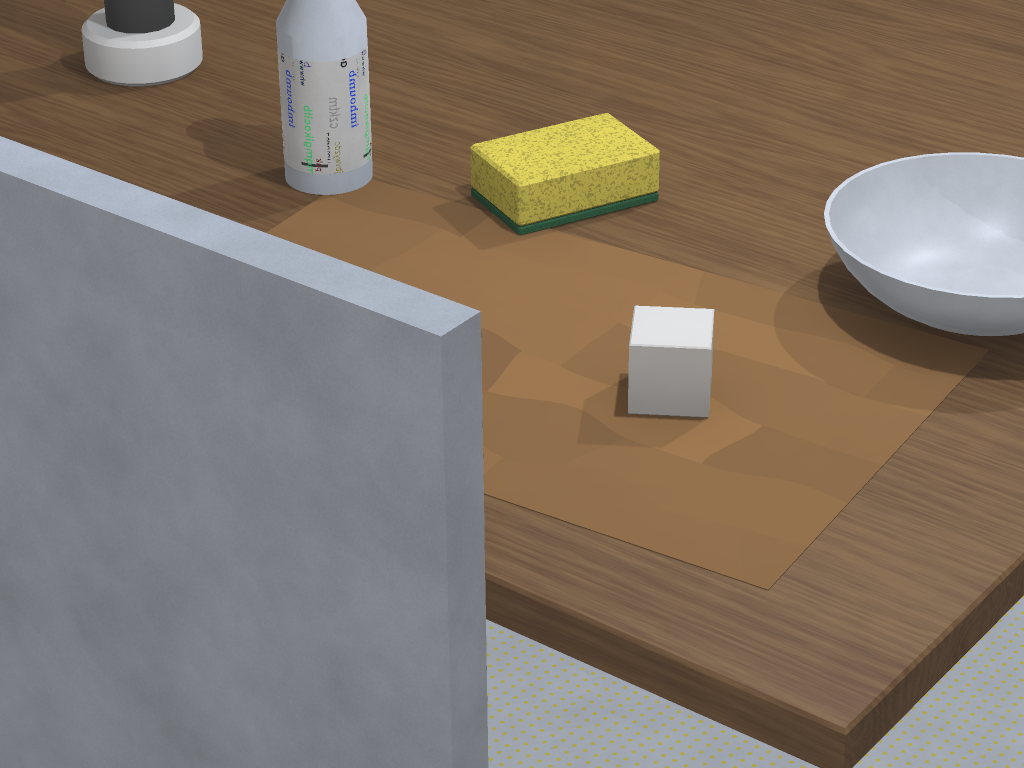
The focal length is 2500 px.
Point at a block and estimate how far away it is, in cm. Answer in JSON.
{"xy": [670, 361], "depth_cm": 138.6}
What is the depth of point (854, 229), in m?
1.53
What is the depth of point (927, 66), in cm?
182.4
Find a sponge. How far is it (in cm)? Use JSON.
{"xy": [564, 173], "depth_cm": 159.1}
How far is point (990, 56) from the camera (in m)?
1.84
